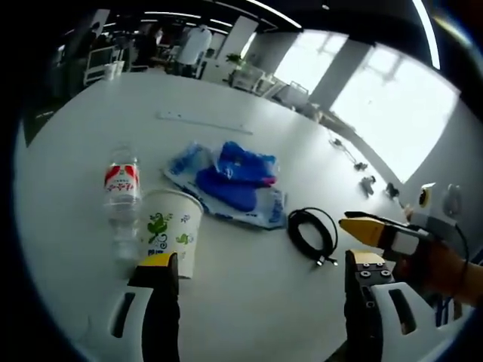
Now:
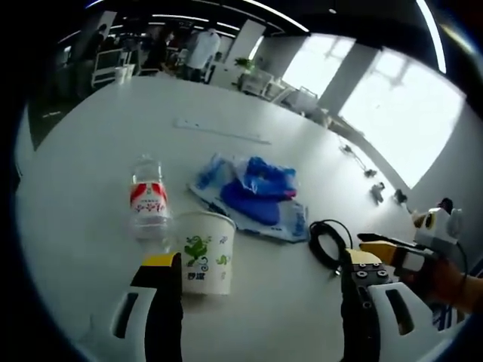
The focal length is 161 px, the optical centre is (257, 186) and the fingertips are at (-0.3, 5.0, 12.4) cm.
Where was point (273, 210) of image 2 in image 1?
[249, 196]
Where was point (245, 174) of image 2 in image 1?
[219, 159]
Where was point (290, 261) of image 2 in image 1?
[268, 248]
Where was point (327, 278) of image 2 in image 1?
[308, 268]
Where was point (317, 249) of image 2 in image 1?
[297, 237]
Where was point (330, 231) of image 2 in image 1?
[312, 219]
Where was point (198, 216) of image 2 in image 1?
[162, 194]
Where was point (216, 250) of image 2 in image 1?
[177, 228]
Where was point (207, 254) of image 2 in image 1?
[166, 231]
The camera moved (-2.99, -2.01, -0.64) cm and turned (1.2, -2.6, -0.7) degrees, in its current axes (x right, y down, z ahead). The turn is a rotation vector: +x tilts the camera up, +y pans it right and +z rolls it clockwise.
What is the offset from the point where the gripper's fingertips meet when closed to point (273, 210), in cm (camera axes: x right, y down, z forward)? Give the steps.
Same point in image 1: (249, 196)
Lens distortion: small
Corrected for the turn = (249, 196) rotated by (-1.2, 2.6, 0.7) degrees = (256, 199)
Disparity in x = 256 - 273 = -17 px
Pixels from centre = 256 - 257 = -1 px
Depth = (focal length * move right - pixels from centre * move ahead) / disparity = (161 * (-2.99) - (-1) * (-0.64)) / (-17) = (-481.39 - 0.64) / (-17) = -482.03 / (-17) = 28.4 cm
Right of the camera ~ 2.9 cm
Down from the camera ~ 4.4 cm
Offset = (right, down, depth) - fingertips = (2.9, 4.4, 28.4) - (-0.3, 5.0, 12.4) = (3.2, -0.6, 16.0) cm
Between the fingers? no
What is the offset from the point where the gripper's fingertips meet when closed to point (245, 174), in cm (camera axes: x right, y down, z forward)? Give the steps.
Same point in image 1: (219, 159)
Lens distortion: small
Corrected for the turn = (219, 159) rotated by (-1.2, 2.6, 0.7) degrees = (227, 162)
Disparity in x = 227 - 245 = -18 px
Pixels from centre = 227 - 257 = -30 px
Depth = (focal length * move right - pixels from centre * move ahead) / disparity = (161 * (-2.99) - (-30) * (-0.64)) / (-18) = (-481.39 - 19.2) / (-18) = -500.59 / (-18) = 27.8 cm
Right of the camera = (x - centre x) * depth / focal length = (245 - 257) * 27.8 / 161 = -2.1 cm
Down from the camera = (y - centre y) * depth / focal length = (174 - 186) * 27.8 / 161 = -2.1 cm
Offset = (right, down, depth) - fingertips = (-2.1, -2.1, 27.8) - (-0.3, 5.0, 12.4) = (-1.8, -7.1, 15.4) cm
Between the fingers? no
